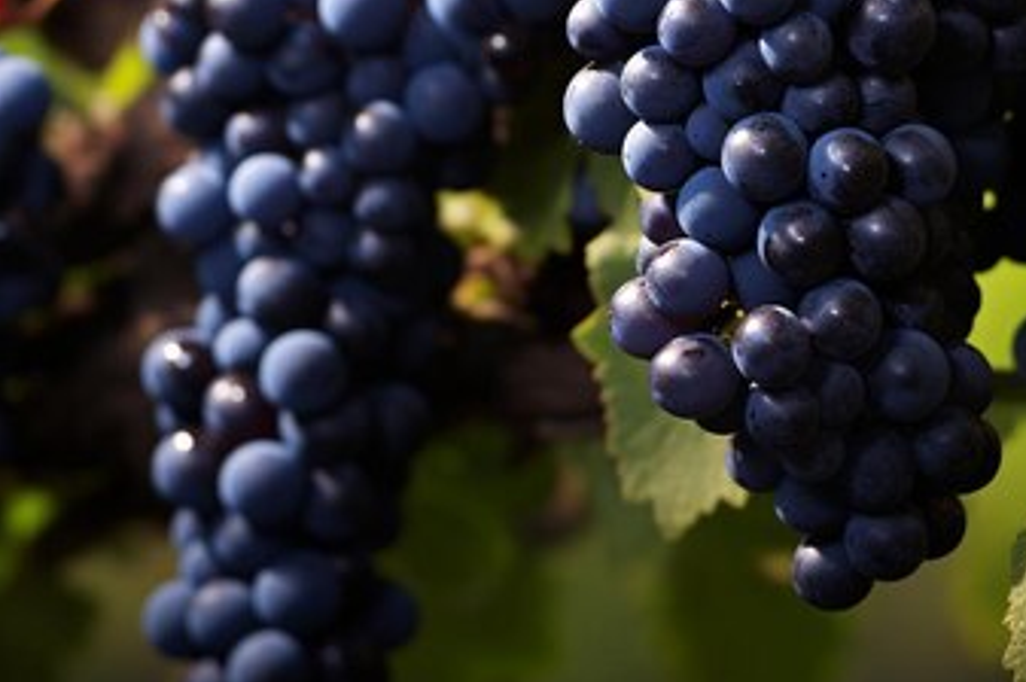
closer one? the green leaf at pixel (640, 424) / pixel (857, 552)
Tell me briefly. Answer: Pixel (857, 552) is closest.
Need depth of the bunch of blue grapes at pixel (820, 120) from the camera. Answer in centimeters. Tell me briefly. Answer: Somewhere near 56.1 cm.
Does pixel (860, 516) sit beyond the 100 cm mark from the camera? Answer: no
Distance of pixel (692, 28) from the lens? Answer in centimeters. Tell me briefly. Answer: 55.9 cm or so.
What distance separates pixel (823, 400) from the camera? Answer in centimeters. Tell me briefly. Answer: Somewhere near 55.3 cm.
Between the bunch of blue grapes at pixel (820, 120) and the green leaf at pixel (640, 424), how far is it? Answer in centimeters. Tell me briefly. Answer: About 12.1 cm, straight-line.
